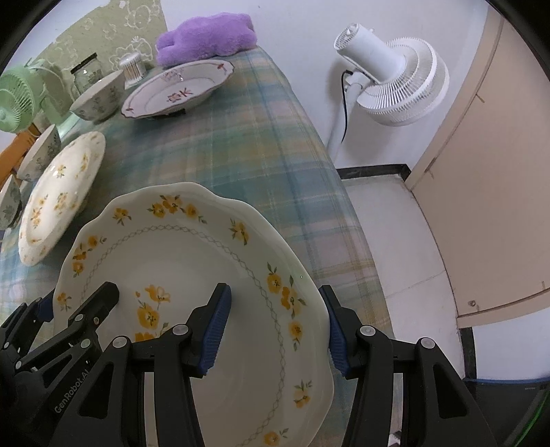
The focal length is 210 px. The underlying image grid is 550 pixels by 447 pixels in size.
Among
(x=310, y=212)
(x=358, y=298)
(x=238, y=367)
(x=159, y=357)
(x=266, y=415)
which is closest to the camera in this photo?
(x=159, y=357)

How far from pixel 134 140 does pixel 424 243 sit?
1207mm

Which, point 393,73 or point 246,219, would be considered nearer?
point 246,219

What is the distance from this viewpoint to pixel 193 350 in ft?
0.220

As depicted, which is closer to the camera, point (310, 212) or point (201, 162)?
point (310, 212)

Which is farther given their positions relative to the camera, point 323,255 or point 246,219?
point 323,255

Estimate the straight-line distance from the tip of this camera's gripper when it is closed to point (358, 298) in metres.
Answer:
0.059

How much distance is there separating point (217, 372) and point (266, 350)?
3.6 centimetres

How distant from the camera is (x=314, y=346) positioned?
3.39 inches

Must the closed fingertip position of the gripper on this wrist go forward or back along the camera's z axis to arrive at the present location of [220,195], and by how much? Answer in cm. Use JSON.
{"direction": "forward", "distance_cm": 4.2}

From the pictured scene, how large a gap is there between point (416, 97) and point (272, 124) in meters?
0.340

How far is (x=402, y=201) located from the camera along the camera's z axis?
3.310ft

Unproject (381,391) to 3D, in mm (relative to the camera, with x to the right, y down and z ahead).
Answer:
(32, 47, 45)

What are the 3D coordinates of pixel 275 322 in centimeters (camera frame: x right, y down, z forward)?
(0.1, 4.7, 10.7)

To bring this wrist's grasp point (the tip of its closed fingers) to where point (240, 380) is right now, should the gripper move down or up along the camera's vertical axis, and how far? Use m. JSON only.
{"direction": "down", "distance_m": 0.049}

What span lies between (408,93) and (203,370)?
1.697 ft

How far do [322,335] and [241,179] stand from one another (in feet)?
0.460

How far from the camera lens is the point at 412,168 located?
0.974 meters

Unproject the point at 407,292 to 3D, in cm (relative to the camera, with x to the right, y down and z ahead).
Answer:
(62.4, 26.7, 81.8)

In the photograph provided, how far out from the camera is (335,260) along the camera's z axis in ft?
0.479

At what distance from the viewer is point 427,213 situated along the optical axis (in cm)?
92.7

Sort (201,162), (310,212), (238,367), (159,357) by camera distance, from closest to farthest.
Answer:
(159,357), (238,367), (310,212), (201,162)

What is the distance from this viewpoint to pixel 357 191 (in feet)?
3.401

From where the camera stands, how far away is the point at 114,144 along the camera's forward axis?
219 mm

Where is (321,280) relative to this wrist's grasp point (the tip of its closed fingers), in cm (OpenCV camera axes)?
(3.2, -0.6, 1.1)

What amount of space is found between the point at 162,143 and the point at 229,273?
18.5cm

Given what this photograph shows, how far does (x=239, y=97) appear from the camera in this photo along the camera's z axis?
0.784 ft
